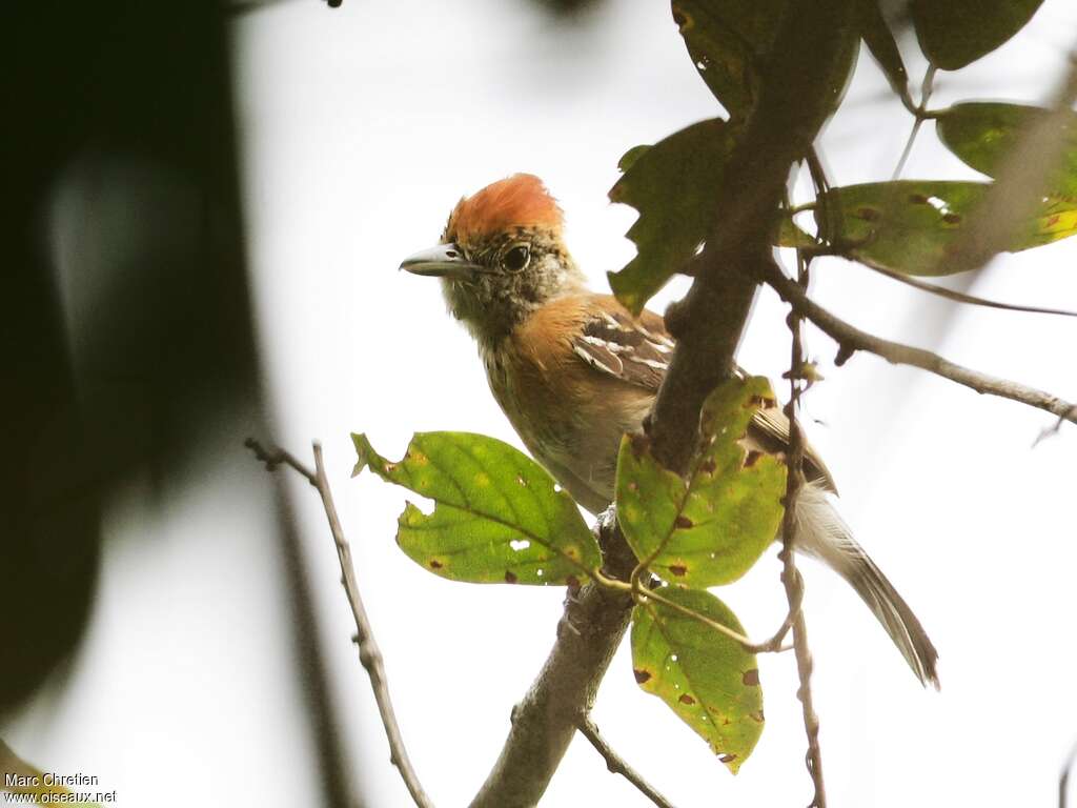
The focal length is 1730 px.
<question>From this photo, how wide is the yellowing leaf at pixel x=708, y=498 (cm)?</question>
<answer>Close to 3.6 cm.</answer>
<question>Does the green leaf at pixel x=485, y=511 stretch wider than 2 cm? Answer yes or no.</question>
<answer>Yes</answer>
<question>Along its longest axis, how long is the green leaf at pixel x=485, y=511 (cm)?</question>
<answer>Looks like 6.0 cm.</answer>
